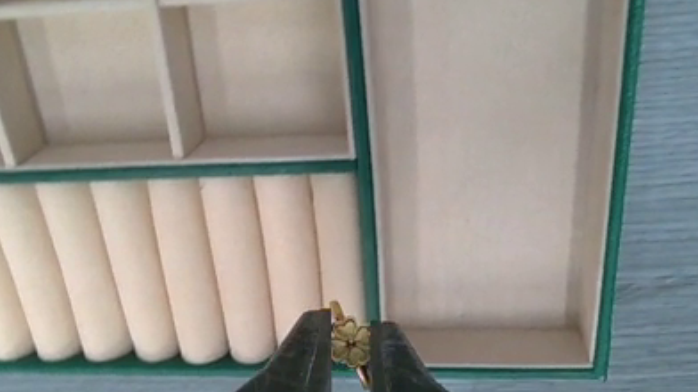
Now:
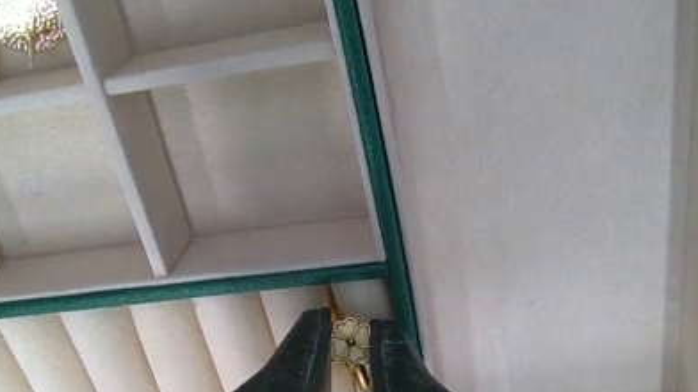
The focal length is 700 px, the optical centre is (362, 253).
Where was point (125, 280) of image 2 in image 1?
[148, 159]
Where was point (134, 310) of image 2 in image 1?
[151, 185]
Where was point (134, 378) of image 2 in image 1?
[142, 249]
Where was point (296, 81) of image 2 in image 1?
[301, 17]
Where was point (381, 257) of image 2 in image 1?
[352, 156]
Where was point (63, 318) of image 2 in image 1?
[92, 187]
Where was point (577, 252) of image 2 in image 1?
[505, 180]
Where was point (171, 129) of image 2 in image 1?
[200, 45]
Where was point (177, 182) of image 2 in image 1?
[198, 90]
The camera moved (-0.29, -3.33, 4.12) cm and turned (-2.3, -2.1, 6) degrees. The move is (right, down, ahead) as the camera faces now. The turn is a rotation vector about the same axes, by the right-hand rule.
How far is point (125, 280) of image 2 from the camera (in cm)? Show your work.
Same point in image 1: (148, 159)
Lens distortion: small
With the camera's turn undone = (148, 159) rotated by (2.3, 2.1, -6) degrees = (165, 153)
Parallax in y = 153 - 280 = -127 px
Pixels from centre = 153 - 253 = -100 px
Depth = (focal length * move down - pixels from centre * move ahead) / parallax = (700 * (-3.33) - (-100) * 4.12) / (-127) = (-2331 - (-412)) / (-127) = -1919 / (-127) = 15.1 cm
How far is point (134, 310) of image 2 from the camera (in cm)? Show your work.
Same point in image 1: (151, 185)
Lens distortion: small
With the camera's turn undone = (151, 185) rotated by (2.3, 2.1, -6) degrees = (171, 178)
Parallax in y = 178 - 310 = -132 px
Pixels from centre = 178 - 253 = -75 px
Depth = (focal length * move down - pixels from centre * move ahead) / parallax = (700 * (-3.33) - (-75) * 4.12) / (-132) = (-2331 - (-309)) / (-132) = -2022 / (-132) = 15.3 cm
